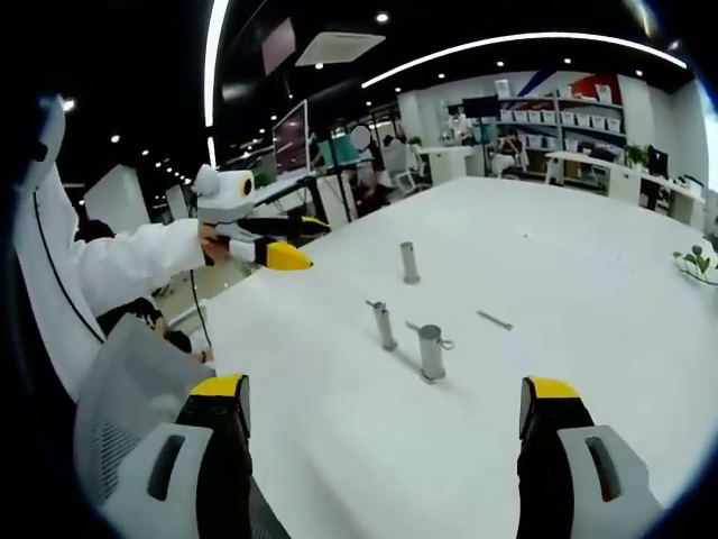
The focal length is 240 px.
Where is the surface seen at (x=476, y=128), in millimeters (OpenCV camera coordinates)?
(1692, -2436, 3157)

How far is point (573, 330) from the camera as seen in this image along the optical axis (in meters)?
0.206

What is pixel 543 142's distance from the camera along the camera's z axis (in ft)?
11.073

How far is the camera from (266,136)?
13.086 ft

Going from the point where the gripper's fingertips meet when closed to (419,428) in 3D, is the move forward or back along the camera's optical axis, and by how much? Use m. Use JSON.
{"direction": "forward", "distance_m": 0.051}

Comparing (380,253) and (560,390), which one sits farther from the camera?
(380,253)

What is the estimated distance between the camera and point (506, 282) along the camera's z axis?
12.56 inches

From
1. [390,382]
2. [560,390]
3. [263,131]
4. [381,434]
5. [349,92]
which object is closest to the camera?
[560,390]

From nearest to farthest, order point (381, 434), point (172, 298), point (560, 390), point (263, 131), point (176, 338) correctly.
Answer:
point (560, 390), point (381, 434), point (176, 338), point (172, 298), point (263, 131)

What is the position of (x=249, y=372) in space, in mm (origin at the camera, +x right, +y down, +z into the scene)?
(-168, 131, 273)

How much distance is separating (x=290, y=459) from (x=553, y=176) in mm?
5346

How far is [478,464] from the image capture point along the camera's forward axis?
13.2 cm

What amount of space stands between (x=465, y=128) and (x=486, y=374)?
4.767 m

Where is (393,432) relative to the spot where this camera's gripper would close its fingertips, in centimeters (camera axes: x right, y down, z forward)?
(1.3, 7.7, 5.3)

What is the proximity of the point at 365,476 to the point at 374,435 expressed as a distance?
4.2cm

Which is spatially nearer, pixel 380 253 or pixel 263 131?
pixel 380 253

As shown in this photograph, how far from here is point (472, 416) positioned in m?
0.172

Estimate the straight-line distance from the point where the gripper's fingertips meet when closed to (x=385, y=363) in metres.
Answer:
0.131

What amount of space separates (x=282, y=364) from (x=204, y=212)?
0.217m

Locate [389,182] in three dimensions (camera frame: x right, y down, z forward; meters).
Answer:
(0.168, -0.991, 2.410)

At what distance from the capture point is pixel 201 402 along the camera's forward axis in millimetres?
91

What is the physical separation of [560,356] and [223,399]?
297 millimetres

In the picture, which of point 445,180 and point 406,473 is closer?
point 406,473

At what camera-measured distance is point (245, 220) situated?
0.290 meters

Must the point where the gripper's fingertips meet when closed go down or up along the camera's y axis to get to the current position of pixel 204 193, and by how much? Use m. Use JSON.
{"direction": "up", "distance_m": 0.161}

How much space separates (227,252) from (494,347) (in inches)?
13.78

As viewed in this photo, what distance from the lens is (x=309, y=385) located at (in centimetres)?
24.2
